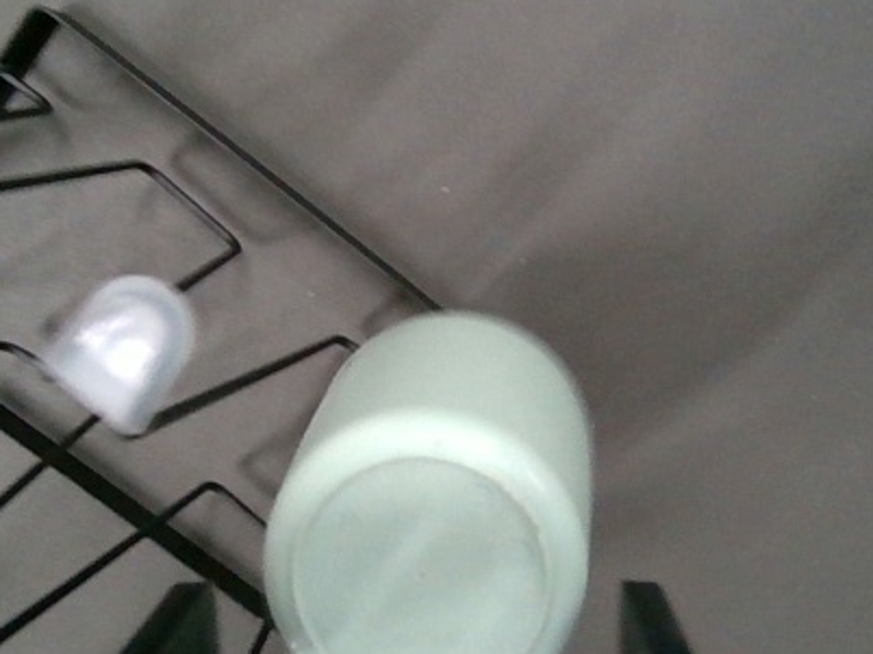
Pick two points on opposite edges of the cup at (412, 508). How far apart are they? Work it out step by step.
Actual size ≈ 5.5 cm
Endpoints: (295, 458), (584, 582)
Size in pixels = sqrt((584 - 295)^2 + (582 - 458)^2) = 314 px
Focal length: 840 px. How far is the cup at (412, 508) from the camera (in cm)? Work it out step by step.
Depth = focal length * actual size / size in pixels = 840 * 5.5 / 314 = 14.7 cm
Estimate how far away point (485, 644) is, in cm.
14.5
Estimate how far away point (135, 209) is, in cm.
28.8
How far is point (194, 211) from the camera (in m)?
0.29
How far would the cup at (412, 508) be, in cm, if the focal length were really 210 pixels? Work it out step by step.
Depth = focal length * actual size / size in pixels = 210 * 5.5 / 314 = 3.7 cm
